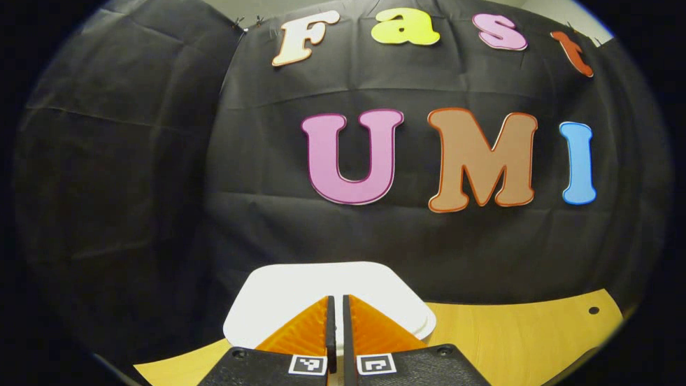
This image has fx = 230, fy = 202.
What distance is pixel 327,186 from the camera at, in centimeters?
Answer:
64.7 cm
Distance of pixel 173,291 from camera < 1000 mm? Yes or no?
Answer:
yes
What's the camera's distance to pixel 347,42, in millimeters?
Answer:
578 mm
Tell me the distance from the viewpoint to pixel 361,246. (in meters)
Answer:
0.635 m
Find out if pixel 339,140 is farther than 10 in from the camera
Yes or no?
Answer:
yes
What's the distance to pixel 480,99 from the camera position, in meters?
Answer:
0.460 m
